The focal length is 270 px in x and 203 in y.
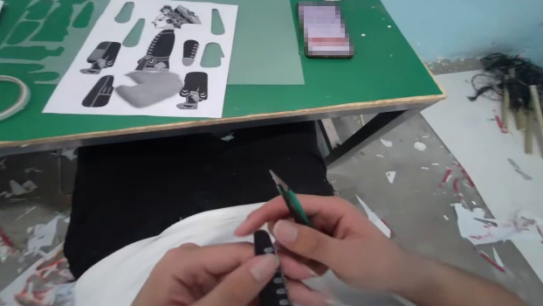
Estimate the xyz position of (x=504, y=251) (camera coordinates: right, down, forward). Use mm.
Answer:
(843, 456, 1069)

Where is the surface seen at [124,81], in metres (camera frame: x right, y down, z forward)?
(-0.198, -0.128, 0.360)

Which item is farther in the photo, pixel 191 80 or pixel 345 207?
pixel 191 80

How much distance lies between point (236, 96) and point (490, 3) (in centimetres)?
138.7

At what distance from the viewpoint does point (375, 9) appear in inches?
17.61

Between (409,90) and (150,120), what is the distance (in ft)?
1.20

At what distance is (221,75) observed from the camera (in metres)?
0.37

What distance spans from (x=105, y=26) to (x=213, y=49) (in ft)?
0.57

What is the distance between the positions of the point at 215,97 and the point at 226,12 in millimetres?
226

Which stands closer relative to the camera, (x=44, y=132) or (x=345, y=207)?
(x=345, y=207)

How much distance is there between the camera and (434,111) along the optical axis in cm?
121.6

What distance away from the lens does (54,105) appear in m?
0.34

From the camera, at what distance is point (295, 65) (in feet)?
1.27

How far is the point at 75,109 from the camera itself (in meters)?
0.34

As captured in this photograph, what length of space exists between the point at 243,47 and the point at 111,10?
232 millimetres

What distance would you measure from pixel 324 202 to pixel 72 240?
42.1 cm

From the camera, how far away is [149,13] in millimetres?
404

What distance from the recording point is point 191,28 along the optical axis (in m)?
0.40

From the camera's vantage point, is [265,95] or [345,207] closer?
[345,207]

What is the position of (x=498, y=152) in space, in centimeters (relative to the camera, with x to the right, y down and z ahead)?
(101.0, -0.2, 119.6)

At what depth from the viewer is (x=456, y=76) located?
51.55 inches
